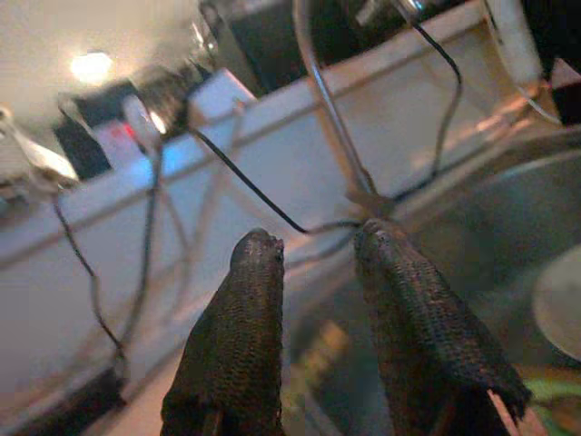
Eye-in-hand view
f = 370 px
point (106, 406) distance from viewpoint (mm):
408
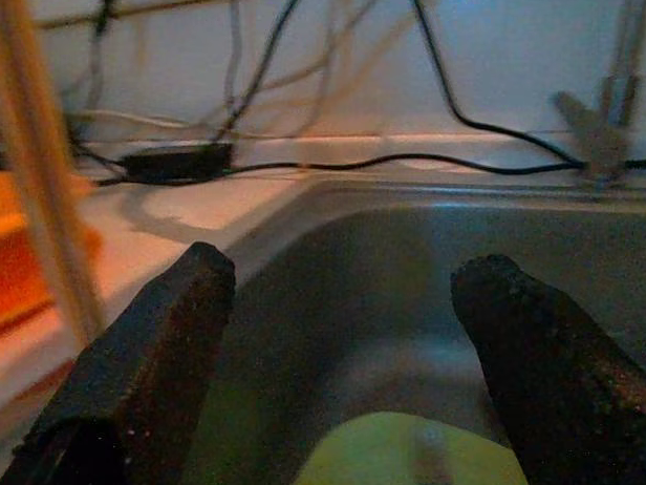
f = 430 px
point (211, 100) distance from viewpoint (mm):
513
